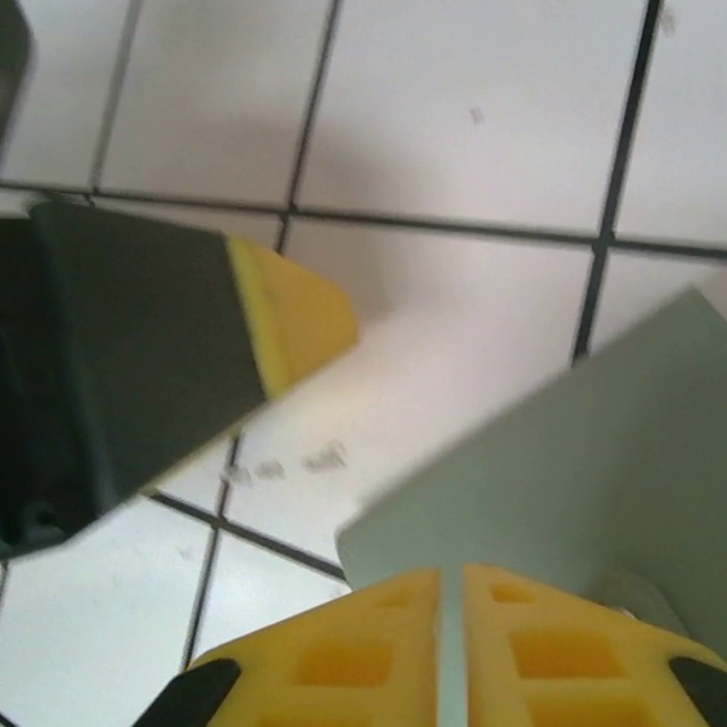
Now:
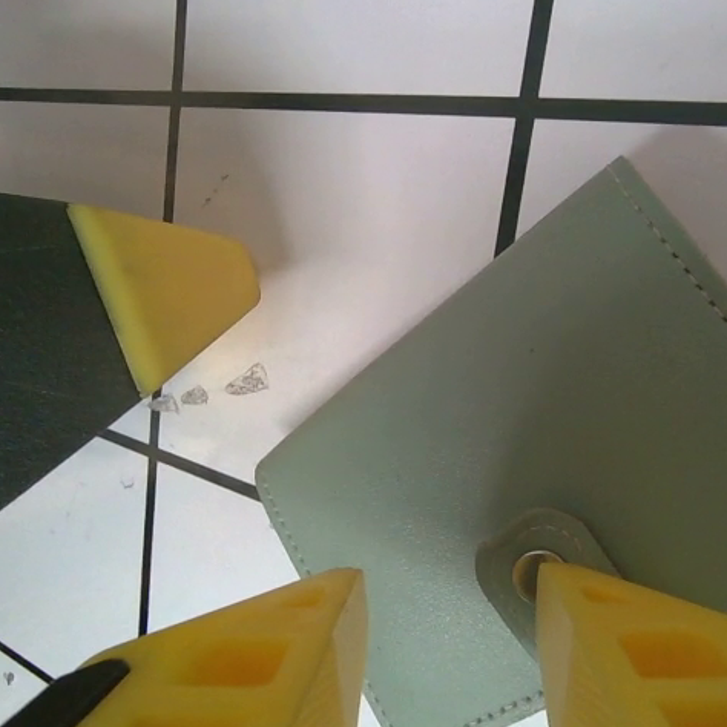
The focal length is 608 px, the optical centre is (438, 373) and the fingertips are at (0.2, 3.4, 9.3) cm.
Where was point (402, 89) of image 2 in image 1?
[493, 217]
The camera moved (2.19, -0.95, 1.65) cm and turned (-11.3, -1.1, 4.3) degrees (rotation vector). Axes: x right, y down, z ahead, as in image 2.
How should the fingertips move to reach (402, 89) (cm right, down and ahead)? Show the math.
In image 1: (493, 217)
Lens distortion: small
With the camera's turn undone = (493, 217) rotated by (11.3, 1.1, -4.3) degrees = (492, 76)
Parallax in x = 492 - 402 = 90 px
Pixels from centre = 492 - 438 = 54 px
Depth = (focal length * move right - pixels from centre * move ahead) / parallax = (608 * 2.19 - 54 * 1.65) / 90 = (1331.52 - 89.1) / 90 = 1242.42 / 90 = 13.8 cm
Right of the camera = (x - centre x) * depth / focal length = (402 - 438) * 13.8 / 608 = -0.8 cm
Down from the camera = (y - centre y) * depth / focal length = (89 - 373) * 13.8 / 608 = -6.4 cm
Offset = (right, down, depth) - fingertips = (-0.8, -6.4, 13.8) - (0.2, 3.4, 9.3) = (-1.0, -9.8, 4.5) cm
Is that point where the fingertips would close? no
